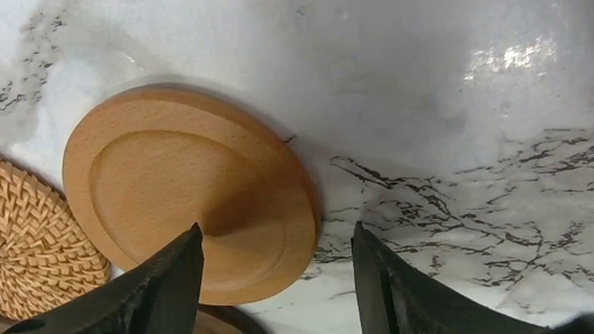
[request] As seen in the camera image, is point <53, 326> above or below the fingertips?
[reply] Below.
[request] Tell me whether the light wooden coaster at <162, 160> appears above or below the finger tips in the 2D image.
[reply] Above.
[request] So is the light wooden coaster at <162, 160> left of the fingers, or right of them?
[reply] Left.
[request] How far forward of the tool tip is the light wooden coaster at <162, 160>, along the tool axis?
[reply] 1.5 centimeters.
